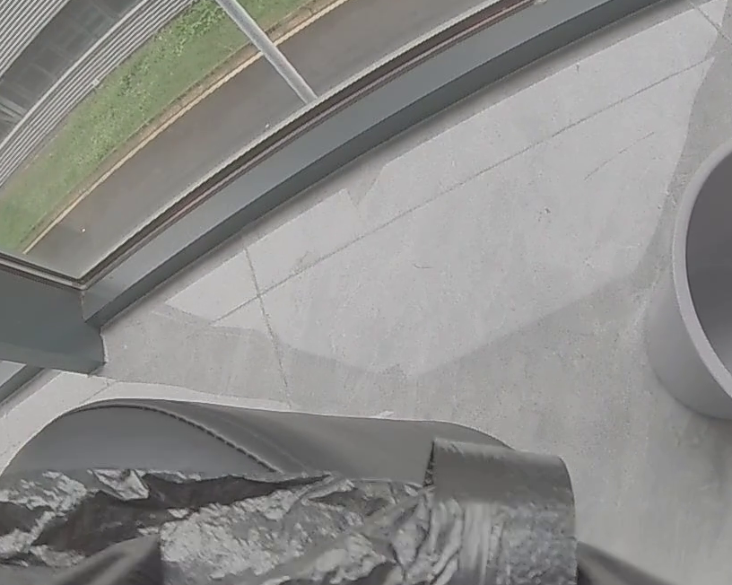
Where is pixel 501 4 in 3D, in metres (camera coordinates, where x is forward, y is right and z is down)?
(0.590, 0.192, -0.408)

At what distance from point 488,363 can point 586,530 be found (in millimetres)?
220

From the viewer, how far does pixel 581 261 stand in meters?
0.522

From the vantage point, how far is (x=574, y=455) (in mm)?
474

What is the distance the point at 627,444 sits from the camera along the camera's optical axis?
1.491 feet

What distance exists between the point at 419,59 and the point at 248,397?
54.3cm

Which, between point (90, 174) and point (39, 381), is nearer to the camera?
point (90, 174)

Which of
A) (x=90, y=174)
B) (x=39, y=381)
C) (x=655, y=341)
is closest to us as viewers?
(x=655, y=341)

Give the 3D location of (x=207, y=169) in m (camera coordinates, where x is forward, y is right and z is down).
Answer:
(0.672, -0.238, -0.188)

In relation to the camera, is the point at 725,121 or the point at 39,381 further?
the point at 39,381

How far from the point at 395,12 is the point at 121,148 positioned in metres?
0.421

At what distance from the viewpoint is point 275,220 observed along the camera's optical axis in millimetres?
704

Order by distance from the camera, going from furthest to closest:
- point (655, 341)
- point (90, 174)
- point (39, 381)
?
point (39, 381) > point (90, 174) > point (655, 341)

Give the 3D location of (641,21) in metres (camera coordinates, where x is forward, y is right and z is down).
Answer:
(0.558, 0.395, -0.390)

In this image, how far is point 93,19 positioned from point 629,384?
0.729m

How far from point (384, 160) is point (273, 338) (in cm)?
30.0

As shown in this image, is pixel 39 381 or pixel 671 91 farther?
pixel 39 381

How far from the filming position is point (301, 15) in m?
0.546

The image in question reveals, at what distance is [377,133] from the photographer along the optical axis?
2.115ft

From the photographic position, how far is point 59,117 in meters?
0.521

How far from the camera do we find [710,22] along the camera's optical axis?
519 millimetres

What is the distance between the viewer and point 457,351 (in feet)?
1.818

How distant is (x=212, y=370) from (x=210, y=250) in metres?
0.193
